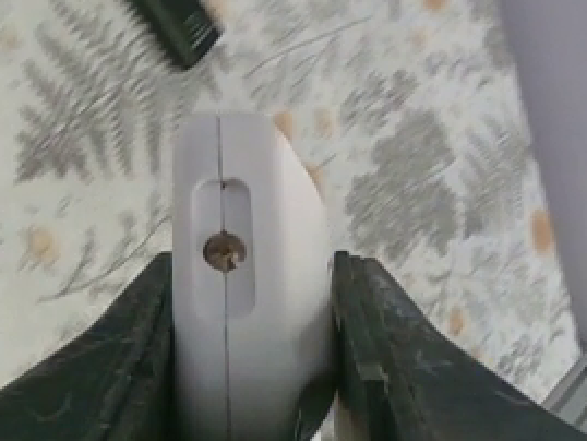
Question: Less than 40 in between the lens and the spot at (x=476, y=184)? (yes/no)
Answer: Yes.

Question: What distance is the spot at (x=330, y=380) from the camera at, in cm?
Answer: 11.9 cm.

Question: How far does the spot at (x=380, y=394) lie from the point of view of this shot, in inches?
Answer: Approximately 3.6 in.

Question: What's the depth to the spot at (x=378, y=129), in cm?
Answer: It's roughly 62.7 cm from the lens.

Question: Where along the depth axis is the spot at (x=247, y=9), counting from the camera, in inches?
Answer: 21.0 in from the camera.

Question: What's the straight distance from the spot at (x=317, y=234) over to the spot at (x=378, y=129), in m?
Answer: Roughly 0.512 m in a straight line.

